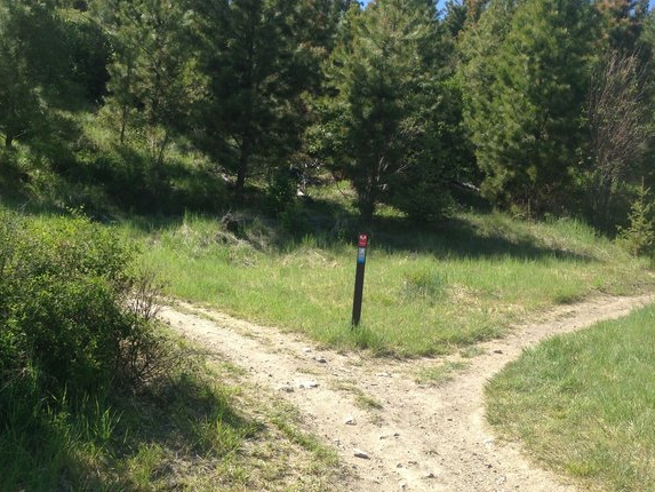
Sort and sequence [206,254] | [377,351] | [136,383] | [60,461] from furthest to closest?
[206,254]
[377,351]
[136,383]
[60,461]

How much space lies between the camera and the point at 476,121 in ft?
80.4

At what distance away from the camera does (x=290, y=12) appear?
62.5ft

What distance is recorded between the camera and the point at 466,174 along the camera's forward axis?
25.9 metres

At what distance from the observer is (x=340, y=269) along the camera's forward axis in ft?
43.9

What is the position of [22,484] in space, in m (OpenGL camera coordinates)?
(-1.77, -1.39, -4.13)

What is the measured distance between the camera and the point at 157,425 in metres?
5.32

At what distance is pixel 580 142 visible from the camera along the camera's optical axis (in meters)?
23.0

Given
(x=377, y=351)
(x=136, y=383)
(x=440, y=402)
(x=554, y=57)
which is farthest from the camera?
(x=554, y=57)

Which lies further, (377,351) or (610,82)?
(610,82)

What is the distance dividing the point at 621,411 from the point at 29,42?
15924 mm

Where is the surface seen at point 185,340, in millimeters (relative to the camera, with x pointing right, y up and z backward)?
(-1519, -1013, -7560)

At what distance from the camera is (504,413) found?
699 centimetres

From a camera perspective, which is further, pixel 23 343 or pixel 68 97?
pixel 68 97

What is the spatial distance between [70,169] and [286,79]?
20.6ft

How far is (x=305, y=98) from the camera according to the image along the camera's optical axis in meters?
19.3

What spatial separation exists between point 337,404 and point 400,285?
5409 mm

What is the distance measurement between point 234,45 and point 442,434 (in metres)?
14.6

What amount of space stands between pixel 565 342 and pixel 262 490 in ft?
19.3

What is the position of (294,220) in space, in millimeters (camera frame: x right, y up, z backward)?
(-825, 643, -17524)

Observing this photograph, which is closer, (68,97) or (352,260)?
(352,260)

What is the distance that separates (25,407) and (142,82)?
50.2 feet

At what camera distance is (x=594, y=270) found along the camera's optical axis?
1681 cm
